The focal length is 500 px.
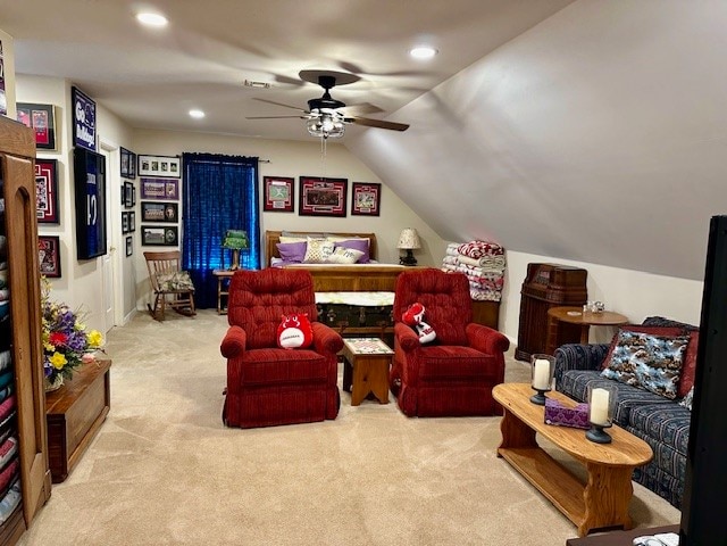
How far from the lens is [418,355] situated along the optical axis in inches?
143

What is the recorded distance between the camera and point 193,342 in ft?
17.8

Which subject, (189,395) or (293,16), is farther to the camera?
(189,395)

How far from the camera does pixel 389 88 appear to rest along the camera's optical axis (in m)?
4.25

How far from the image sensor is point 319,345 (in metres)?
3.53

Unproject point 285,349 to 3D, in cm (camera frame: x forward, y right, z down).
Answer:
(356, -55, 55)

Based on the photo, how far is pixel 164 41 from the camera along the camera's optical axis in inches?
128

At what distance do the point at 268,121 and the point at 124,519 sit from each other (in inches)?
185

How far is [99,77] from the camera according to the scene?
4203mm

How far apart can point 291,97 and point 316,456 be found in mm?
3251

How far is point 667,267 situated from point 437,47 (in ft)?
7.75

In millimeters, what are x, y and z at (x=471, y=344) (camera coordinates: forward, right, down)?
(3973, 862, 564)

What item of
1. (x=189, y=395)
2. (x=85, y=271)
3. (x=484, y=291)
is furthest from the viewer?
(x=484, y=291)

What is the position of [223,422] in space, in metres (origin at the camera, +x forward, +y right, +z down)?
(3.44, -0.97, 1.03)

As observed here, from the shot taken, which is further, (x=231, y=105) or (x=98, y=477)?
(x=231, y=105)

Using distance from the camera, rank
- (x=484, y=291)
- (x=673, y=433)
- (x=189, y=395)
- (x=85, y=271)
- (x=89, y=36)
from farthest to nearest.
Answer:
(x=484, y=291) > (x=85, y=271) > (x=189, y=395) > (x=89, y=36) > (x=673, y=433)

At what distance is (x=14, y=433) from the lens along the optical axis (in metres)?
2.17

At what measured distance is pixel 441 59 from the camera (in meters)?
3.43

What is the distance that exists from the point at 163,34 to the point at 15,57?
4.67 ft

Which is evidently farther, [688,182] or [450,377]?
[450,377]

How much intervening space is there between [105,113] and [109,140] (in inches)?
11.5

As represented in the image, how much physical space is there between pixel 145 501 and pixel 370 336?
2791 millimetres

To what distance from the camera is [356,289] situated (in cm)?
538
